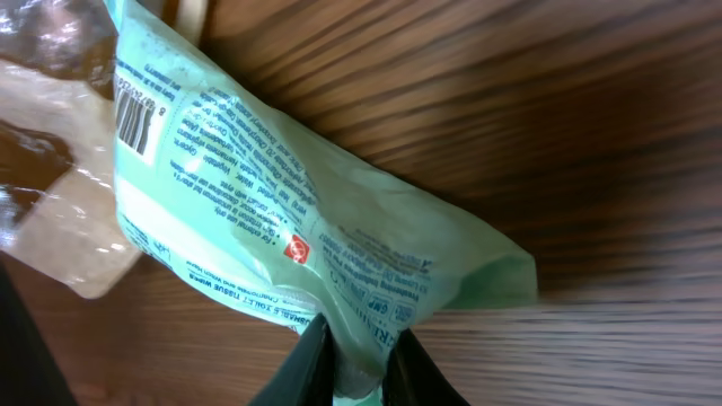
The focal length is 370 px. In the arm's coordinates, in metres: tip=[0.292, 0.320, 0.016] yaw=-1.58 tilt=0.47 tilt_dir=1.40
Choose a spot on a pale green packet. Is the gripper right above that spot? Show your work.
Pale green packet: at (289, 229)
Going straight down, the gripper lands at: (356, 335)
Gap right in the image ≈ -0.014 m
Gap up in the image ≈ 0.030 m
Image right, in the arm's axes = (cos(yaw), sin(yaw)) = (cos(-1.58), sin(-1.58)) = (-0.009, -1.000)
Image up, in the arm's axes = (-sin(yaw), cos(yaw)) = (1.000, -0.009)
Move = gap right × image right + gap up × image up = -0.014 × (-0.009, -1.000) + 0.030 × (1.000, -0.009) = (0.030, 0.014) m
Goal = tip + move = (0.292, 0.320) + (0.030, 0.014) = (0.322, 0.334) m
Distance to move = √(0.030² + 0.014²) = 0.033 m
Lined up (within 0.02 m)? 0.033 ≥ 0.02, so no
